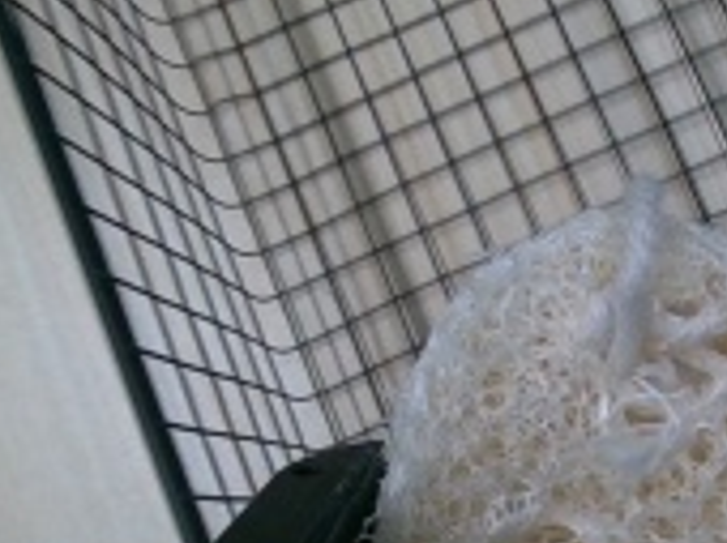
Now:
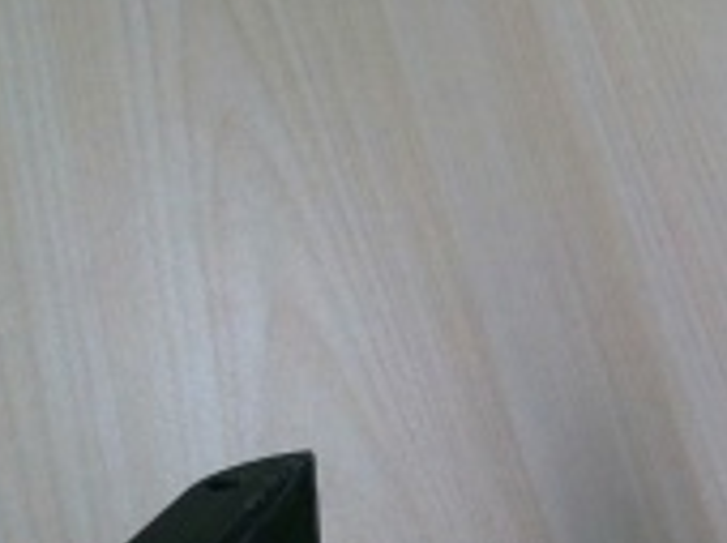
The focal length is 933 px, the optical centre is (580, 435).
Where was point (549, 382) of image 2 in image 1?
out of view
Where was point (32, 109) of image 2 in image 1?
out of view
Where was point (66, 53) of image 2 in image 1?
out of view
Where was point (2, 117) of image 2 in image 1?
out of view
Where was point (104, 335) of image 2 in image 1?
out of view
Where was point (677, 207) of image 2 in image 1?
out of view
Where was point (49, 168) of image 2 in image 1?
out of view
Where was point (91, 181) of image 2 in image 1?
out of view
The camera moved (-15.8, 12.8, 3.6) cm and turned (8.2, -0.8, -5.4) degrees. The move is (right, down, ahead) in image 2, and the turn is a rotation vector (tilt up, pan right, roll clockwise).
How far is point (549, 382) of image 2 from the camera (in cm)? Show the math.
Same point in image 1: out of view, so can't triangulate
Depth ≈ 17.6 cm
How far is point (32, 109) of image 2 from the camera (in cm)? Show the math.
Same point in image 1: out of view, so can't triangulate
Depth ≈ 19.5 cm
